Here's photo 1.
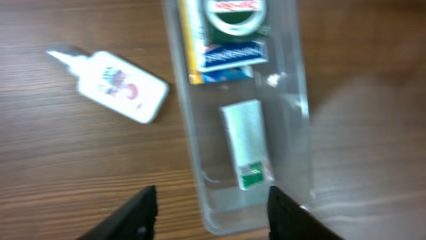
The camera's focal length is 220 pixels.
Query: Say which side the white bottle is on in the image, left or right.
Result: Left
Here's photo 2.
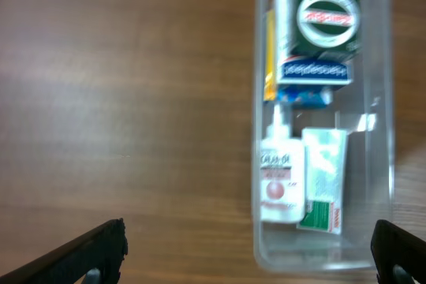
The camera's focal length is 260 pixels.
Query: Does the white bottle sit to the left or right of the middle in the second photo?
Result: Right
